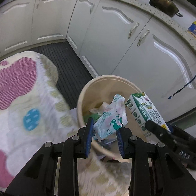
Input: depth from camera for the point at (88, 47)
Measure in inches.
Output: 28.1 inches
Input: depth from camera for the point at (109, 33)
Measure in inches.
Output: 19.3 inches
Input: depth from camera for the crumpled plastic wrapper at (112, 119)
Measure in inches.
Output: 3.9 inches
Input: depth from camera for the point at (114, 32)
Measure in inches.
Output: 18.1 inches
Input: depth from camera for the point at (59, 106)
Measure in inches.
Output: 5.6 inches
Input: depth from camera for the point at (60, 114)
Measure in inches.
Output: 5.3 inches
